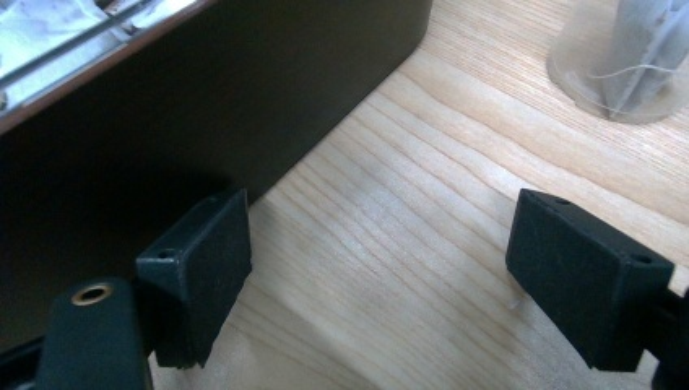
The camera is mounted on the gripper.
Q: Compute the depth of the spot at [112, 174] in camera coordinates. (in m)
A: 0.064
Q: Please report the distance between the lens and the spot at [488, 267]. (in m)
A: 0.101
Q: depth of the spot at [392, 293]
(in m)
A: 0.098
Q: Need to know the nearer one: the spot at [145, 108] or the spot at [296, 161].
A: spot at [145, 108]
